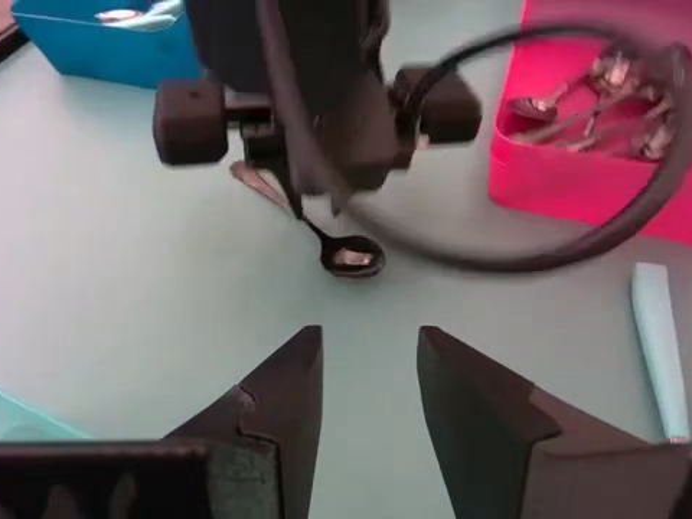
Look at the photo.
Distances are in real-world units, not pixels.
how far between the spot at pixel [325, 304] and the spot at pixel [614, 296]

7.4 in.

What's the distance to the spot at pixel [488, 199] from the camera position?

14.1 in.

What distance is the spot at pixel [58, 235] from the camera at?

14.0 in.

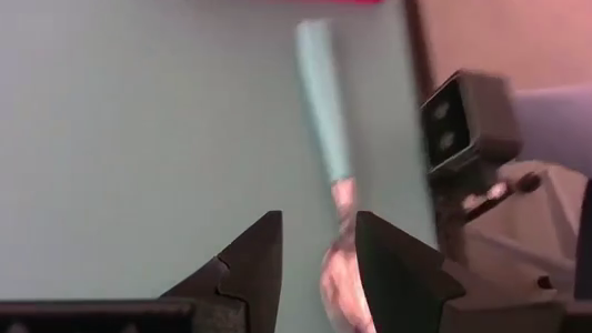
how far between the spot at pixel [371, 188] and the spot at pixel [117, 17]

7.4 in.

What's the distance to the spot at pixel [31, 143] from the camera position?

7.2 in.

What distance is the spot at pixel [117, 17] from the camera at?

8.7 in.

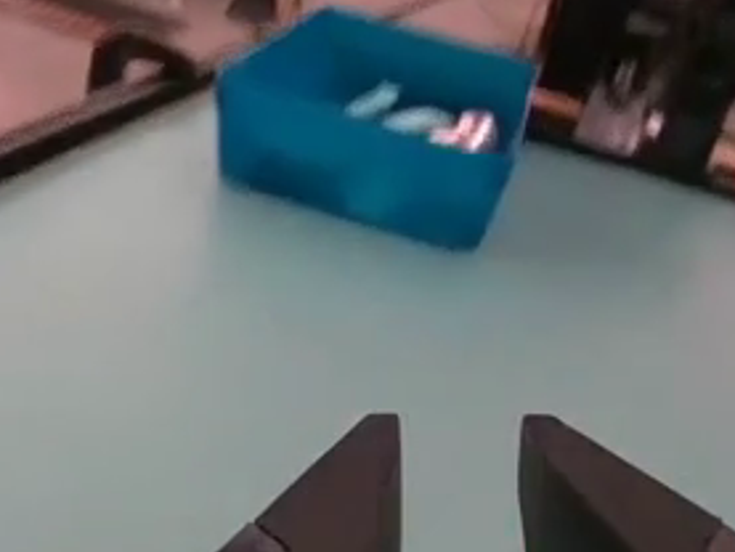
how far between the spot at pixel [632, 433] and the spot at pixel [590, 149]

14.5 in.

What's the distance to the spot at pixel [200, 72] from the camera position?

25.4 in.

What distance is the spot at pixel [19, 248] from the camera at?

16.7 in.

